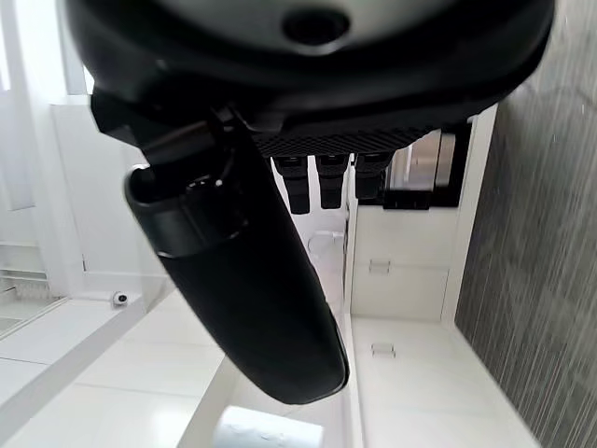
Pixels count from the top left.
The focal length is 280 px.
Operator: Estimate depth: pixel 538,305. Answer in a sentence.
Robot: Seen from the camera, pixel 538,305 lies at a depth of 1153 millimeters.
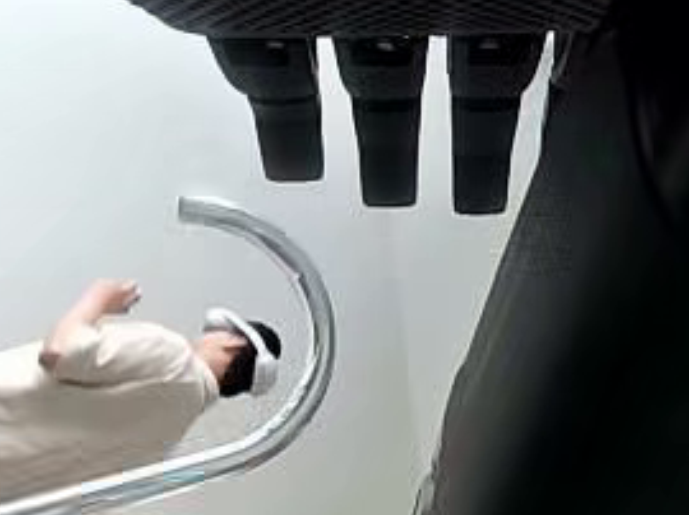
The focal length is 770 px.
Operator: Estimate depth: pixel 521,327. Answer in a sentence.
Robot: Seen from the camera, pixel 521,327 lies at a depth of 79 millimeters.
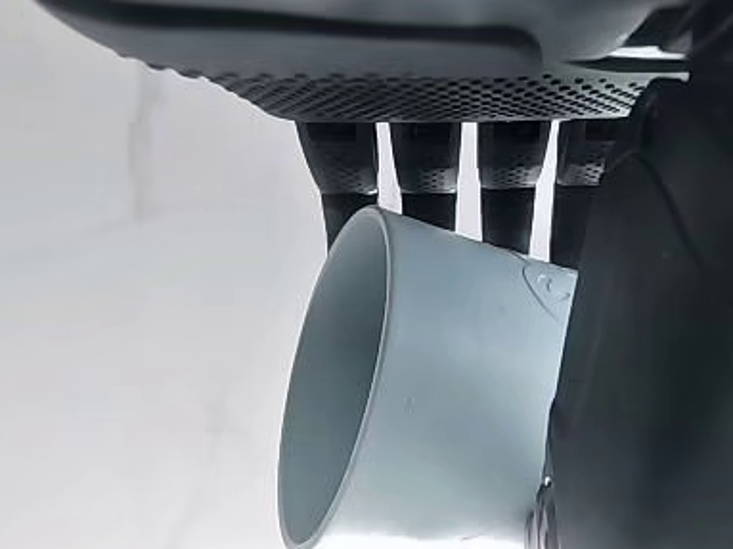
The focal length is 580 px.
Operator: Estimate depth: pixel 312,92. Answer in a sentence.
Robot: Seen from the camera, pixel 312,92 lies at a depth of 89 millimeters.
